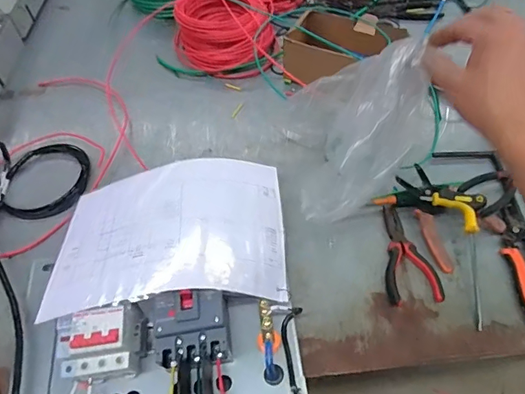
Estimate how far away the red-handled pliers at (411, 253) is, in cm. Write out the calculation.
Edges: (388, 205), (397, 306)
Real size across the view ~ 13.6 cm
Size in pixels = sqrt((397 - 388)**2 + (306 - 205)**2) = 101 px
Focal length ~ 440 px
Distance = focal length * real size / size in pixels = 440 * 13.6 / 101 = 59.2 cm
